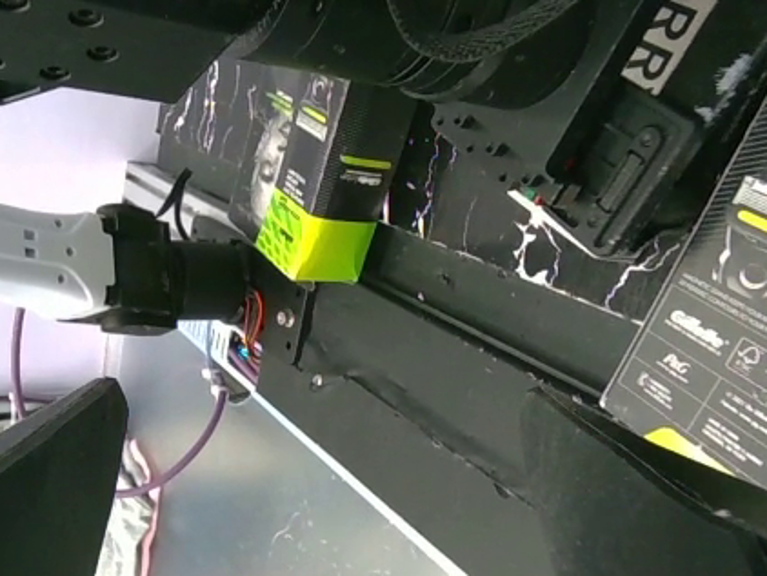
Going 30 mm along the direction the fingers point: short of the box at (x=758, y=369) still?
yes

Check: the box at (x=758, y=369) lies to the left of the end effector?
no

